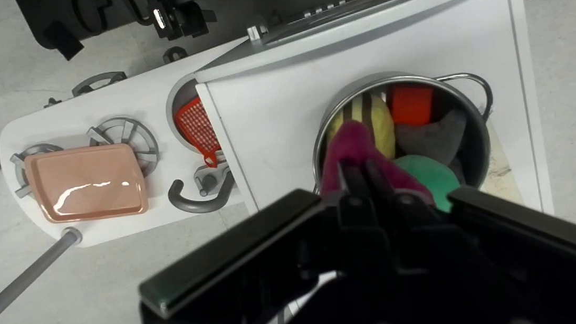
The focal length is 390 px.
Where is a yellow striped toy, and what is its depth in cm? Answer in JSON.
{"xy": [373, 118], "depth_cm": 27.0}
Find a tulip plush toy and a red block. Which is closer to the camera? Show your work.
Tulip plush toy: at (349, 142), depth ≈ 17.9 cm
Red block: at (412, 105), depth ≈ 29.2 cm
Comparison: 17.9 < 29.2
Closer to the camera: tulip plush toy
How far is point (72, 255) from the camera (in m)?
1.39
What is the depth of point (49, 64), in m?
1.15
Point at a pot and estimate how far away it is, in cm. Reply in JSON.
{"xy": [476, 152], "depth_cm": 27.0}
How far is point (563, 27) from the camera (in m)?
1.04
